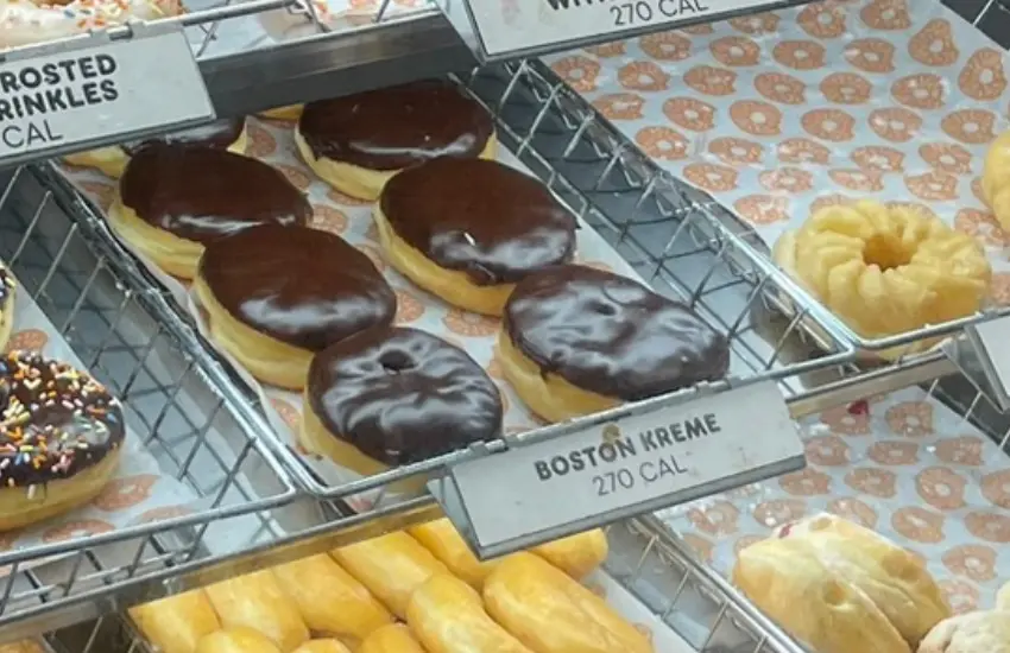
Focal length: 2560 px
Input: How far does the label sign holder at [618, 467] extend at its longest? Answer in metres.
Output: About 0.131 m
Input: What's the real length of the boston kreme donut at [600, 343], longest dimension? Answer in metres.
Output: About 0.096 m
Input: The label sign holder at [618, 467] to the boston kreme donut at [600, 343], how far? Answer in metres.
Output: About 0.134 m
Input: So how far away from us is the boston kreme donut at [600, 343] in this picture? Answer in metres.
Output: About 1.062 m
